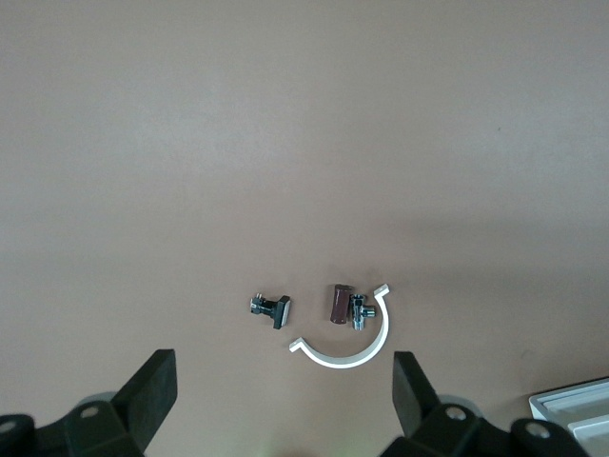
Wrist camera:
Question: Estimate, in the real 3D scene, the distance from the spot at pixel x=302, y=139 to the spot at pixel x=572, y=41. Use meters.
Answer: 0.429 m

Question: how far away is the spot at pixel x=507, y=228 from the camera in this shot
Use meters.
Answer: 0.598 m

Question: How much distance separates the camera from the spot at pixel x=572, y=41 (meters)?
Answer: 0.547 m

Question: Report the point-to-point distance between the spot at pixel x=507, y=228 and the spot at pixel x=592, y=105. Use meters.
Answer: 0.222 m

